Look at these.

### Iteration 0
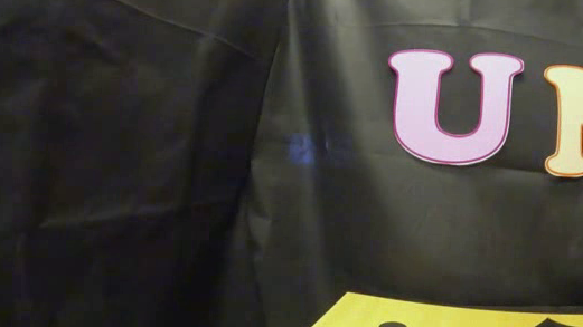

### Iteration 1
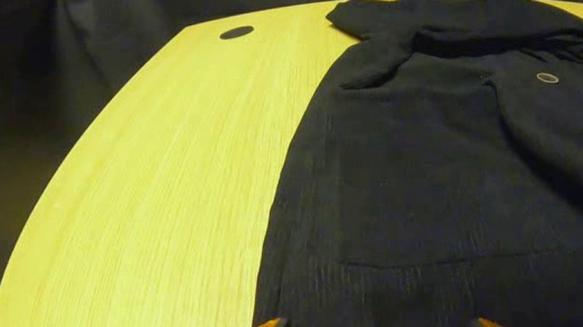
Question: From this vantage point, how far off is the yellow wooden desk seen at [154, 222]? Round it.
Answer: 21 centimeters

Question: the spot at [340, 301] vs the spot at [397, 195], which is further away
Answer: The spot at [397, 195]

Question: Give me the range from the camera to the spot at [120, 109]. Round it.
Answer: 36 centimeters

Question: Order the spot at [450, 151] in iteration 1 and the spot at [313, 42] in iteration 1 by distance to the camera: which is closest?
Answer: The spot at [450, 151] in iteration 1

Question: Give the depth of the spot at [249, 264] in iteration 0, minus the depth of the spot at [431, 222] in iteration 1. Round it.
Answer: 72 centimeters

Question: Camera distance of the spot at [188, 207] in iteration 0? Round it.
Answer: 70 centimeters

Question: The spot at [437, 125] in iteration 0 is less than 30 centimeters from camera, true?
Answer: No

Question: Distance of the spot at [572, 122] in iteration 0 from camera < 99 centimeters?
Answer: Yes

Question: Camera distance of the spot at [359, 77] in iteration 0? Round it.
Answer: 85 centimeters

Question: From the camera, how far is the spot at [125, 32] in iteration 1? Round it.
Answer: 73 centimeters

